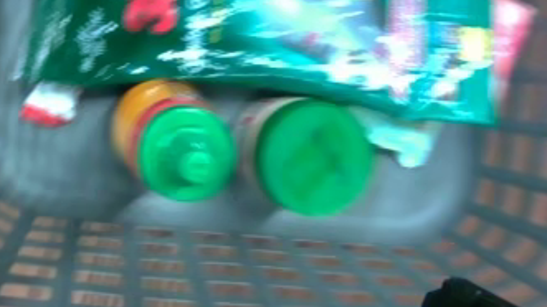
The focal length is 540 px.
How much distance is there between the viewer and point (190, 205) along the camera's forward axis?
0.377 meters

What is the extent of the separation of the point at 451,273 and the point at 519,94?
0.129 m

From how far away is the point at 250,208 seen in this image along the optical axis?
15.35 inches

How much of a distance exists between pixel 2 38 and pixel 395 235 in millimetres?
312

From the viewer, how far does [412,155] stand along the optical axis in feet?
1.336

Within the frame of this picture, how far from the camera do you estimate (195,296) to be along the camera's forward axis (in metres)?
0.296

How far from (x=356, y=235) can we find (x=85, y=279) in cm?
20.7

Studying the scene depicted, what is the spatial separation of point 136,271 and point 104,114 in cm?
11.3

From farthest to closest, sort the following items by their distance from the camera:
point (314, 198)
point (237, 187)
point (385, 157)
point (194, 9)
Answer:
point (385, 157)
point (237, 187)
point (194, 9)
point (314, 198)

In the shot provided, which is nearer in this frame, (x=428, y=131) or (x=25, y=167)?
(x=25, y=167)

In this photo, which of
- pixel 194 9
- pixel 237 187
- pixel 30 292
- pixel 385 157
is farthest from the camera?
pixel 385 157

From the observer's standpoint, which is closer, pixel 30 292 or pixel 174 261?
pixel 30 292

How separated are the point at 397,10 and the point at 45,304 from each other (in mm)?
277

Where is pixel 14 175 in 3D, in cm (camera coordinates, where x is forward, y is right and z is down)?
(34.4, -17.7, 1.6)

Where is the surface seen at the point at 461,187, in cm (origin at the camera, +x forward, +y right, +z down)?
(43.0, 13.7, 2.4)

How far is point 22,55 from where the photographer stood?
12.58 inches

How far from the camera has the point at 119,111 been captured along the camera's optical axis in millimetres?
317

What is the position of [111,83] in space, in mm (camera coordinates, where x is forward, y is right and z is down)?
(313, -98, -42)

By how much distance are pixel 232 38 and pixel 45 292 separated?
0.601 feet

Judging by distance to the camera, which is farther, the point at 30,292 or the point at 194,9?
the point at 194,9

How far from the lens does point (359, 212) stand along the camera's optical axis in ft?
1.366

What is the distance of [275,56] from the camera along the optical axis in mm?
339

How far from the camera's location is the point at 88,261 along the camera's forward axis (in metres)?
0.305
